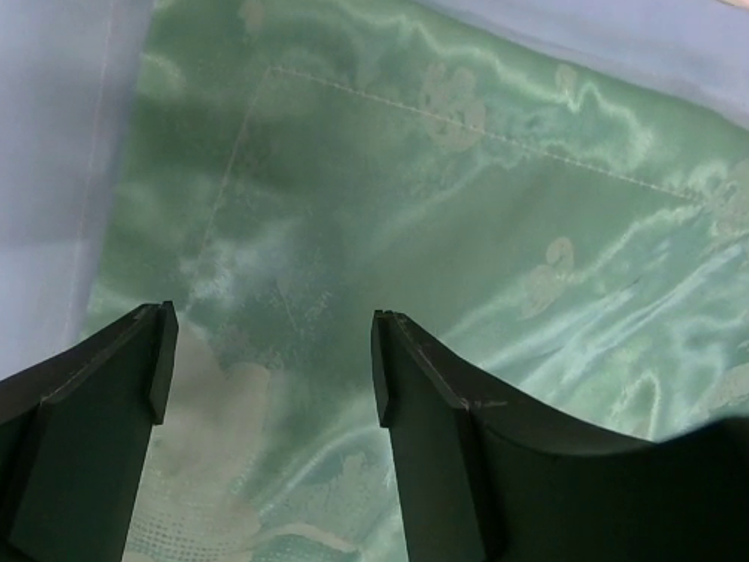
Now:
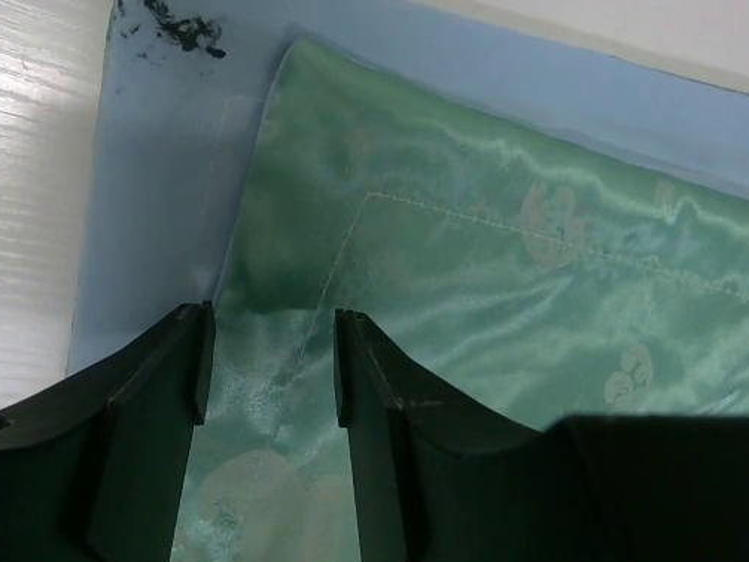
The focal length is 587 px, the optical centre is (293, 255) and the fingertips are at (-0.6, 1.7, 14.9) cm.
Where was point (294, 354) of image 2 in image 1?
[201, 227]
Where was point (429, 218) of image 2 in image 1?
[330, 95]
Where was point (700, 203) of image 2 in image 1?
[603, 90]
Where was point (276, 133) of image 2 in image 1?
[171, 0]
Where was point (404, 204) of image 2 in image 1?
[304, 80]
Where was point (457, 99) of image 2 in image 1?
out of view
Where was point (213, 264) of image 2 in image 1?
[111, 140]
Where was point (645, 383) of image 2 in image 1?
[566, 276]
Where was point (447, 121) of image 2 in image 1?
out of view
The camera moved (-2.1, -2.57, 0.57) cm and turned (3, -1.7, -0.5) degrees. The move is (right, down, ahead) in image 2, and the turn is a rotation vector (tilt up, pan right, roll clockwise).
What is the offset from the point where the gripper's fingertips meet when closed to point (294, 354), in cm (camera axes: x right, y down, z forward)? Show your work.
Match in image 1: (201, 227)
Lens distortion: small
Corrected for the turn = (201, 227) rotated by (-3, 1.7, 0.5) degrees = (219, 257)
Parallax in y = 257 - 354 = -97 px
Pixels from centre = 257 - 255 = 2 px
Depth = (focal length * move down - pixels from centre * move ahead) / parallax = (587 * (-2.57) - 2 * 0.57) / (-97) = (-1508.59 - 1.14) / (-97) = -1509.73 / (-97) = 15.6 cm
Right of the camera = (x - centre x) * depth / focal length = (294 - 293) * 15.6 / 587 = 0.0 cm
Down from the camera = (y - centre y) * depth / focal length = (354 - 255) * 15.6 / 587 = 2.6 cm
Offset = (right, down, depth) - fingertips = (0.0, 2.6, 15.6) - (-0.6, 1.7, 14.9) = (0.6, 0.9, 0.7) cm
Is that point where the fingertips would close? maybe
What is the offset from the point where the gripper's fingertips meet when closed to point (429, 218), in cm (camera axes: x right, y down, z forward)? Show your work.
Match in image 1: (330, 95)
Lens distortion: small
Corrected for the turn = (330, 95) rotated by (-3, 1.7, 0.5) degrees = (348, 128)
Parallax in y = 128 - 218 = -90 px
Pixels from centre = 128 - 255 = -127 px
Depth = (focal length * move down - pixels from centre * move ahead) / parallax = (587 * (-2.57) - (-127) * 0.57) / (-90) = (-1508.59 - (-72.39)) / (-90) = -1436.2 / (-90) = 16.0 cm
Right of the camera = (x - centre x) * depth / focal length = (429 - 293) * 16.0 / 587 = 3.7 cm
Down from the camera = (y - centre y) * depth / focal length = (218 - 255) * 16.0 / 587 = -1.0 cm
Offset = (right, down, depth) - fingertips = (3.7, -1.0, 16.0) - (-0.6, 1.7, 14.9) = (4.3, -2.7, 1.1) cm
Is that point where the fingertips would close? no
